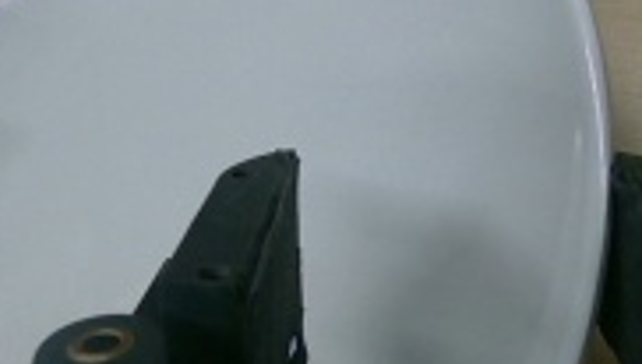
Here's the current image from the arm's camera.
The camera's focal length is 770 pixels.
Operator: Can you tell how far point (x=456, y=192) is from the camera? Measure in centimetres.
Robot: 12.2
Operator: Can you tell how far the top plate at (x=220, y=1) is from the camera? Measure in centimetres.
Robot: 18.8
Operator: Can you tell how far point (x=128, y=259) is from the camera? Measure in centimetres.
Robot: 17.8
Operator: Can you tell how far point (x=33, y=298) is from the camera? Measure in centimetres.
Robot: 18.8
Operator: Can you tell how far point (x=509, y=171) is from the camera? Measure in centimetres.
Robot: 11.3
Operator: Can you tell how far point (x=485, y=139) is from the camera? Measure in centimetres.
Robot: 12.1
